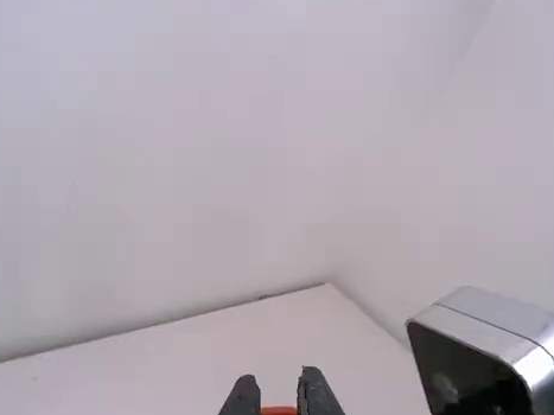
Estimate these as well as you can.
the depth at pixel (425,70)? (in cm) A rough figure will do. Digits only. 86
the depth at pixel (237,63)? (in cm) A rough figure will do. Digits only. 55
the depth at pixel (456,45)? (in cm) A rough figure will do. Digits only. 90
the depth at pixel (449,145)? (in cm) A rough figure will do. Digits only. 91
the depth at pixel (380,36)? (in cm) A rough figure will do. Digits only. 71
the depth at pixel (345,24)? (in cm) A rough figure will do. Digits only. 64
